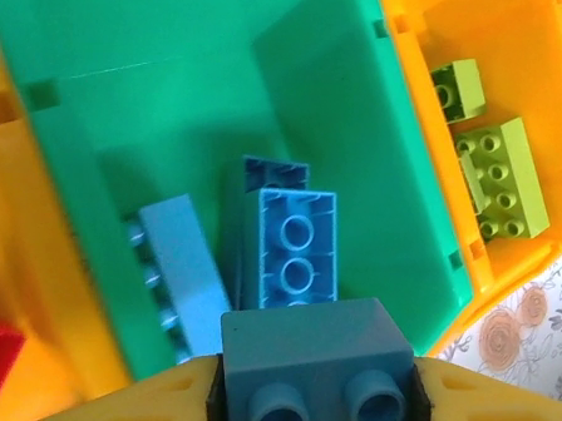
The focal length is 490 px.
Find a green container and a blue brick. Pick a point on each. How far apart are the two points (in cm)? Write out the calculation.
Green container: at (166, 62), depth ≈ 20.9 cm
Blue brick: at (319, 375), depth ≈ 7.9 cm
Gap across the image ≈ 10.8 cm
Depth gap = 20.9 - 7.9 = 13.0 cm
Straight-line distance = √(gap across the image² + depth gap²) = √(10.8² + 13.0²) = 16.9 cm
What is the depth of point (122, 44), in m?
0.17
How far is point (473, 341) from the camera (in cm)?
29.7
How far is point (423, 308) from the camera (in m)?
0.20
